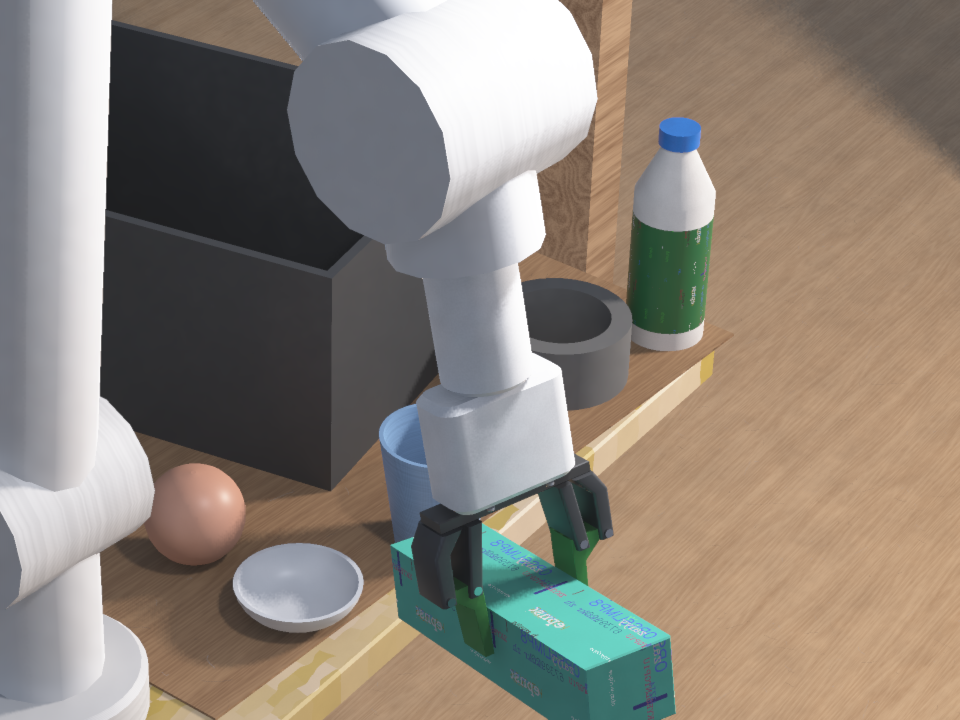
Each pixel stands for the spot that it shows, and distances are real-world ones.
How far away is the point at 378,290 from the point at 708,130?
239.5 centimetres

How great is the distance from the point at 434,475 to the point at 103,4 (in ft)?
0.991

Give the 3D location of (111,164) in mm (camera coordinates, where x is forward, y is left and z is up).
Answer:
(2162, 290, 154)

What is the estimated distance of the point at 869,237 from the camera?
3.944 metres

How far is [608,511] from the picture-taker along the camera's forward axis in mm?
1341

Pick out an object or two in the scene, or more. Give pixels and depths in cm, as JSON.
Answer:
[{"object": "bowl", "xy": [298, 586], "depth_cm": 178.3}, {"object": "bottle", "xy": [671, 242], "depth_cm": 199.6}]

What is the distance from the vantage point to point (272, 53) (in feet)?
14.358

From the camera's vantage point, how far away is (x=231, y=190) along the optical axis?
212.2cm

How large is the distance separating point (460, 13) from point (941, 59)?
3.331 meters

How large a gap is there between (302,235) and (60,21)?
0.751 meters

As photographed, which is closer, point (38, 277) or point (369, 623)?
point (38, 277)

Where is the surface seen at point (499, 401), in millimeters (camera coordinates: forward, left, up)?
(1281, -9, -19)

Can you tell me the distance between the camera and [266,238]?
6.988 feet

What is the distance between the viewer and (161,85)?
2101 millimetres

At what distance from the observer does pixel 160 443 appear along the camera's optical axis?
6.307ft

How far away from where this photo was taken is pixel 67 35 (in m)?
1.376

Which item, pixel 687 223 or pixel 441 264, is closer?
pixel 441 264

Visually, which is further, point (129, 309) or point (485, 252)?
point (129, 309)
